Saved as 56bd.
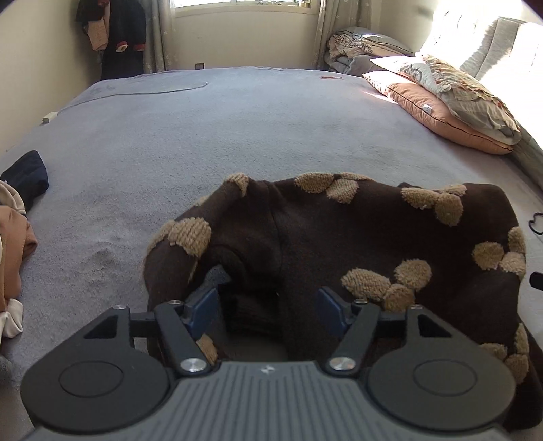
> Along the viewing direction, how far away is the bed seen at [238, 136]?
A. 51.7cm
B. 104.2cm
A. 51.7cm
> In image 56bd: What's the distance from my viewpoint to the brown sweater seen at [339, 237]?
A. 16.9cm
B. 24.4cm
B. 24.4cm
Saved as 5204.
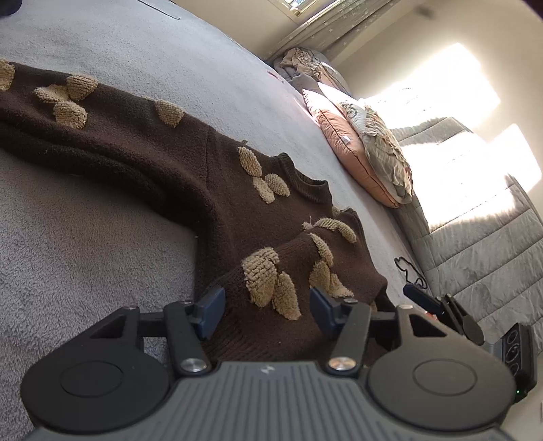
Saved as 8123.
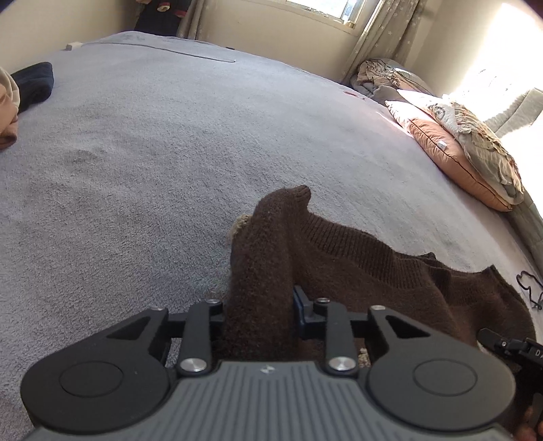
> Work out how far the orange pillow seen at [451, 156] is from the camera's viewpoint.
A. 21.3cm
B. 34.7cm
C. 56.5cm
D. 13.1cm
C. 56.5cm
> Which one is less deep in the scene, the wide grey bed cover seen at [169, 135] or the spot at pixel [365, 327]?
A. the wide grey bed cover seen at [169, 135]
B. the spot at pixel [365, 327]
B. the spot at pixel [365, 327]
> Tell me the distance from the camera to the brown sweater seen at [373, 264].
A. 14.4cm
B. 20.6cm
B. 20.6cm
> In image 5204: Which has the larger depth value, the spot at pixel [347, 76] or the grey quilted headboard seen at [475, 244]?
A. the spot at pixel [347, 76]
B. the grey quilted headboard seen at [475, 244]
A. the spot at pixel [347, 76]
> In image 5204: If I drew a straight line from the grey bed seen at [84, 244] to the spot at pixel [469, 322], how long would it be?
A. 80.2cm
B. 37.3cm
B. 37.3cm
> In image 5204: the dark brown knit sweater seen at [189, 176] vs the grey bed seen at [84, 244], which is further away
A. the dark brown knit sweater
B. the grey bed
A. the dark brown knit sweater
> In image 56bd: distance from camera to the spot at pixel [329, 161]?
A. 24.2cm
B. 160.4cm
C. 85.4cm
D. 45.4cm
D. 45.4cm
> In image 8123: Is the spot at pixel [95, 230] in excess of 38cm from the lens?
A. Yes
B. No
B. No
